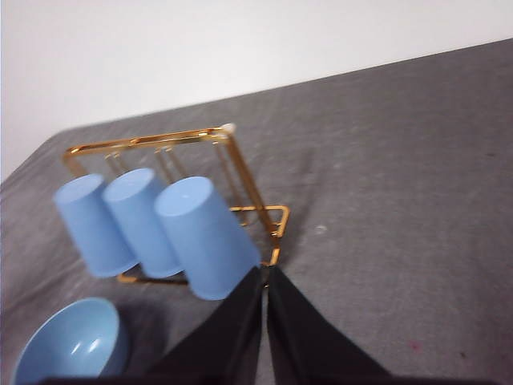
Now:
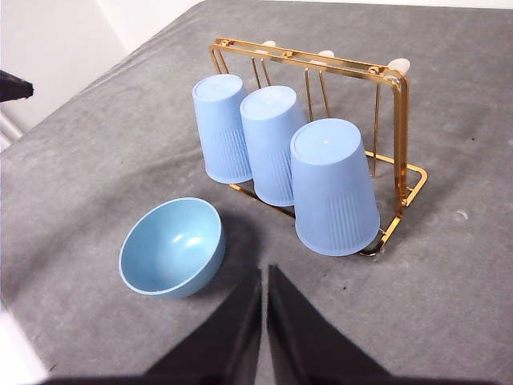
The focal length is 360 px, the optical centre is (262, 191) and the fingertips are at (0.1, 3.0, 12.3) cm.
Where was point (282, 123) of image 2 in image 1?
[147, 195]
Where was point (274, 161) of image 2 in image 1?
[151, 233]
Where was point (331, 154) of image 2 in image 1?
[192, 203]
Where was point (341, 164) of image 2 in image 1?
[203, 206]
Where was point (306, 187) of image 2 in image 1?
[182, 238]
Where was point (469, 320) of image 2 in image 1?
[354, 306]
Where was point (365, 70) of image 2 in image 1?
[199, 135]
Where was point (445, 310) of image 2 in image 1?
[334, 306]
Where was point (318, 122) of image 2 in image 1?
[175, 184]
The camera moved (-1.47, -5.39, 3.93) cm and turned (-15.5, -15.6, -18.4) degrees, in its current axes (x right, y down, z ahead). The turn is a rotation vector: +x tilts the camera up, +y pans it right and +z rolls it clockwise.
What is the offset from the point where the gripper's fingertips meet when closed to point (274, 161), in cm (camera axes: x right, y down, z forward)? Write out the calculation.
Match in image 1: (151, 233)
Lens distortion: small
With the camera's turn undone = (151, 233) rotated by (15.5, 15.6, 18.4) degrees = (259, 116)
Shift in y = 116 - 161 = -45 px
Pixels from centre = 116 - 191 = -75 px
Depth = (focal length · move down - pixels from centre · move ahead) / shift = (360 · (-5.39) - (-75) · 3.93) / (-45) = (-1940.4 - (-294.75)) / (-45) = -1645.65 / (-45) = 36.6 cm
Right of the camera = (x - centre x) · depth / focal length = (274 - 262) · 36.6 / 360 = 1.2 cm
Down from the camera = (y - centre y) · depth / focal length = (161 - 191) · 36.6 / 360 = -3.0 cm
From the fingertips = (right, down, depth) - fingertips = (1.2, -3.0, 36.6) - (0.1, 3.0, 12.3) = (1.1, -6.0, 24.3) cm
Between the fingers? no
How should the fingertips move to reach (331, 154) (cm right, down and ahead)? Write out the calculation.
Match in image 1: (192, 203)
Lens distortion: small
With the camera's turn undone = (192, 203) rotated by (15.5, 15.6, 18.4) degrees = (305, 98)
Shift in y = 98 - 154 = -56 px
Pixels from centre = 98 - 191 = -93 px
Depth = (focal length · move down - pixels from centre · move ahead) / shift = (360 · (-5.39) - (-93) · 3.93) / (-56) = (-1940.4 - (-365.49)) / (-56) = -1574.91 / (-56) = 28.1 cm
Right of the camera = (x - centre x) · depth / focal length = (331 - 262) · 28.1 / 360 = 5.4 cm
Down from the camera = (y - centre y) · depth / focal length = (154 - 191) · 28.1 / 360 = -2.9 cm
From the fingertips = (right, down, depth) - fingertips = (5.4, -2.9, 28.1) - (0.1, 3.0, 12.3) = (5.3, -5.9, 15.8) cm
Between the fingers? no
